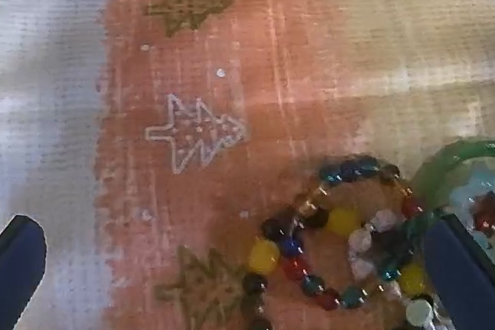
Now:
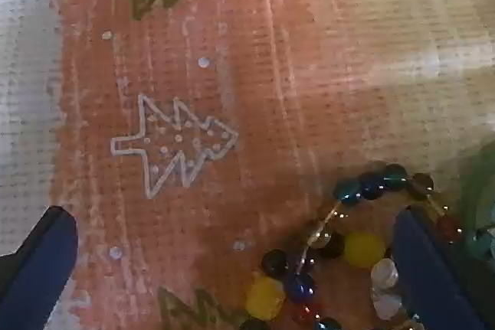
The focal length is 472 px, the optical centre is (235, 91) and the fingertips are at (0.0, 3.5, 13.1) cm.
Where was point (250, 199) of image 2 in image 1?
[254, 178]
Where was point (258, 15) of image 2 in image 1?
[265, 37]
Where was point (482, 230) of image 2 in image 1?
[439, 210]
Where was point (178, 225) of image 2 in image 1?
[197, 196]
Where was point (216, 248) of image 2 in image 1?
[226, 215]
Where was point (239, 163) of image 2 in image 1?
[246, 150]
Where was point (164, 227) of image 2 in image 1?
[186, 196]
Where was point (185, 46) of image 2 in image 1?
[206, 58]
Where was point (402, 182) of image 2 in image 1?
[375, 171]
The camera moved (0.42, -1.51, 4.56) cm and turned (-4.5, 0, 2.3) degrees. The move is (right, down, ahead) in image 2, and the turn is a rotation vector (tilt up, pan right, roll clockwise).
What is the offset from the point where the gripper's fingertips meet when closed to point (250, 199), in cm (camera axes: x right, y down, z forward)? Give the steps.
In image 1: (254, 178)
Lens distortion: small
Without the rotation = (254, 178) rotated by (4.5, 0, -2.3) degrees = (256, 139)
Shift in y = 139 − 199 = -60 px
Pixels from centre = 139 − 91 = 48 px
Depth = (focal length × move down − pixels from centre × move ahead) ÷ shift = (472 × (-1.51) − 48 × 4.56) ÷ (-60) = (-712.72 − 218.88) ÷ (-60) = -931.6 ÷ (-60) = 15.5 cm
Right of the camera = (x − centre x) × depth ÷ focal length = (250 − 235) × 15.5 ÷ 472 = 0.5 cm
Down from the camera = (y − centre y) × depth ÷ focal length = (199 − 91) × 15.5 ÷ 472 = 3.5 cm
Offset = (right, down, depth) − fingertips = (0.5, 3.5, 15.5) − (0.0, 3.5, 13.1) = (0.5, 0.0, 2.4) cm
Between the fingers? no
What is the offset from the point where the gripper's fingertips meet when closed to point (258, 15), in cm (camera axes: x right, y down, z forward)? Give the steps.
In image 1: (265, 37)
Lens distortion: small
Without the rotation = (265, 37) rotated by (4.5, 0, -2.3) degrees = (262, -2)
Shift in y = -2 − 15 = -17 px
Pixels from centre = -2 − 91 = -93 px
Depth = (focal length × move down − pixels from centre × move ahead) ÷ shift = (472 × (-1.51) − (-93) × 4.56) ÷ (-17) = (-712.72 − (-424.08)) ÷ (-17) = -288.64 ÷ (-17) = 17.0 cm
Right of the camera = (x − centre x) × depth ÷ focal length = (258 − 235) × 17.0 ÷ 472 = 0.8 cm
Down from the camera = (y − centre y) × depth ÷ focal length = (15 − 91) × 17.0 ÷ 472 = -2.7 cm
Offset = (right, down, depth) − fingertips = (0.8, -2.7, 17.0) − (0.0, 3.5, 13.1) = (0.8, -6.2, 3.9) cm
Between the fingers? no
